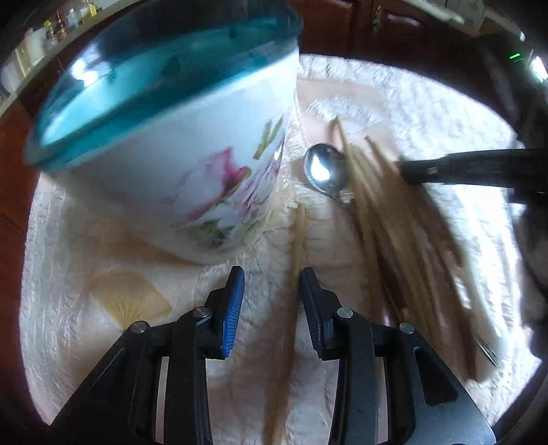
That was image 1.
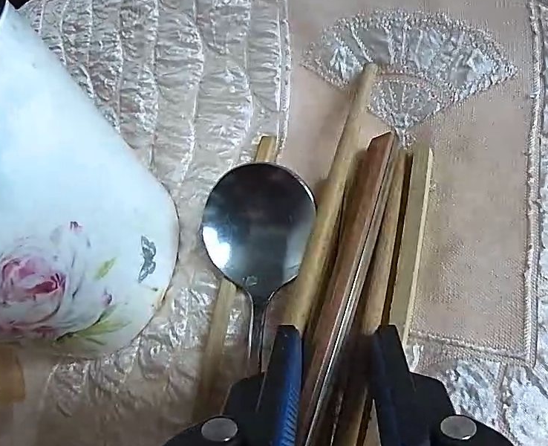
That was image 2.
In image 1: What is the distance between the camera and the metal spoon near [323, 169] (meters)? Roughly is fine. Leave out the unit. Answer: 0.16
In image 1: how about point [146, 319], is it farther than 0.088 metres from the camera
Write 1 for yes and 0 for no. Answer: 1
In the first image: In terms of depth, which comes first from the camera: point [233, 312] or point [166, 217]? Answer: point [166, 217]
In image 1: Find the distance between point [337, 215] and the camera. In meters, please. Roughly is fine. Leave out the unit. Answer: 0.15
